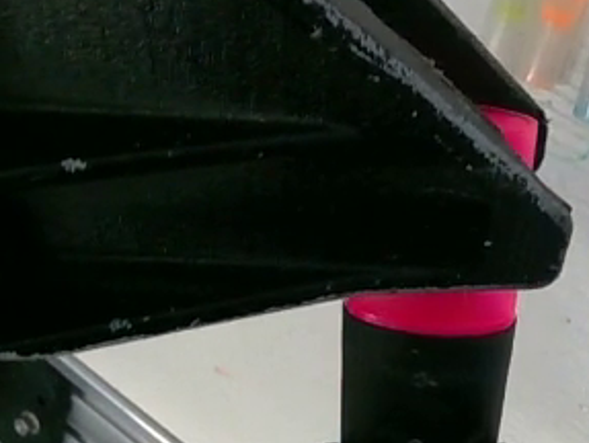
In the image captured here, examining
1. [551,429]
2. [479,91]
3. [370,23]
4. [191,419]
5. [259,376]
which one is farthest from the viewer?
[191,419]

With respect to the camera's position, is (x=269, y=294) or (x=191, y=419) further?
(x=191, y=419)

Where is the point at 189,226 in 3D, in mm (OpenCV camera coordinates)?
(-13, 1, 103)

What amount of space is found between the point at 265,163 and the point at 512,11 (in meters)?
0.170

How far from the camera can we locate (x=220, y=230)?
0.338ft

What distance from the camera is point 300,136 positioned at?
9.4 cm

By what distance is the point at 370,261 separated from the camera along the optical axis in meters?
0.105

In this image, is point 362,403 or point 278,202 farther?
point 362,403

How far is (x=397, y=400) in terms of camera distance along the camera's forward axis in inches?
4.80

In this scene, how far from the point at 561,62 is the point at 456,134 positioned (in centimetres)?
15.8

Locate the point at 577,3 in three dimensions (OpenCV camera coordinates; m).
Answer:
(0.082, -0.063, 0.229)

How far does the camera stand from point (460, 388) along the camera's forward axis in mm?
120

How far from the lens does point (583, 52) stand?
0.232 metres

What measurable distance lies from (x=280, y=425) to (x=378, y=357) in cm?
24.5

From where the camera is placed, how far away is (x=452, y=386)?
4.70 inches

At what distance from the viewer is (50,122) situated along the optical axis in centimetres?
9.3

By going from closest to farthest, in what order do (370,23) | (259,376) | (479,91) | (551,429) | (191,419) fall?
1. (370,23)
2. (479,91)
3. (551,429)
4. (259,376)
5. (191,419)

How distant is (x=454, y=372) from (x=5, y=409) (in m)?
0.399

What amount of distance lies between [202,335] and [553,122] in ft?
0.627

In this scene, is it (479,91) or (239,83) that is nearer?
(239,83)

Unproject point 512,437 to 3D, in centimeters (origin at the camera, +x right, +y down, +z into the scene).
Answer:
(7.9, 7.9, 28.4)

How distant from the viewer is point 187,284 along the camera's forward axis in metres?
0.104

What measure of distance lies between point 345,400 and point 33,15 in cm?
7.3
